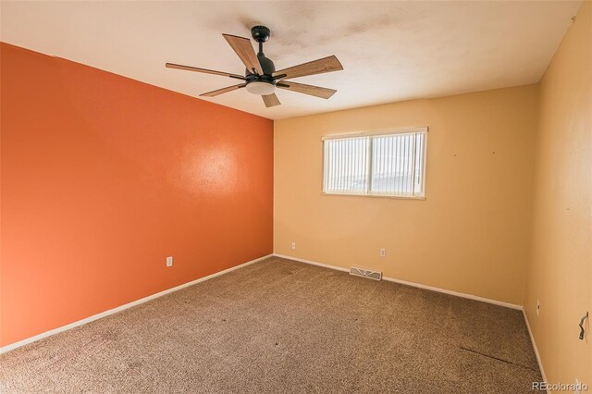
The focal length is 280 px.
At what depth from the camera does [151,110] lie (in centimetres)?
315

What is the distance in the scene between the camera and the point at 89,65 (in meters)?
2.61

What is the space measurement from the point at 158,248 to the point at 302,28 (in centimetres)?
284

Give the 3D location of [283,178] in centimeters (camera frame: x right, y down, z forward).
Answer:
(-22, -32, 494)

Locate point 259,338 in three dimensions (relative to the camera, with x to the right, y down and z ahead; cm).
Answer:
(-33, 127, 246)

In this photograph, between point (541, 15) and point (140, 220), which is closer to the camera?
point (541, 15)

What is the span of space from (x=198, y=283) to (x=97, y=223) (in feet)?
4.92

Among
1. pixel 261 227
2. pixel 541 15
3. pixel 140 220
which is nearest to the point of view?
pixel 541 15

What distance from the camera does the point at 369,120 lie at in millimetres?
3998

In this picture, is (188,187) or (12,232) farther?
(188,187)

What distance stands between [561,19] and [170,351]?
3.68 meters

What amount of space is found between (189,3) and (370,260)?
367cm

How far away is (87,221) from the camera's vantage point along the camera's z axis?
106 inches

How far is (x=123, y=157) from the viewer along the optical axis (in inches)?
116

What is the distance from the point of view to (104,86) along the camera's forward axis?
2.75 meters

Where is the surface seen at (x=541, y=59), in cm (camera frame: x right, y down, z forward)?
(210, -118, 236)

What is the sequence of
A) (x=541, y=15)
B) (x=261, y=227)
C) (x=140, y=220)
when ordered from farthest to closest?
1. (x=261, y=227)
2. (x=140, y=220)
3. (x=541, y=15)

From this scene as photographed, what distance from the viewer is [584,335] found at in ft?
4.30

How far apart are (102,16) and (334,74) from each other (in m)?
1.91

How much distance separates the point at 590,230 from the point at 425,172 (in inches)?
91.9

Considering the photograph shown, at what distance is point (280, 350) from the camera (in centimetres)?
230

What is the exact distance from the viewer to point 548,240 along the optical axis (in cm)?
213

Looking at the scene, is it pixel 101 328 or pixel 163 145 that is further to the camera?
pixel 163 145
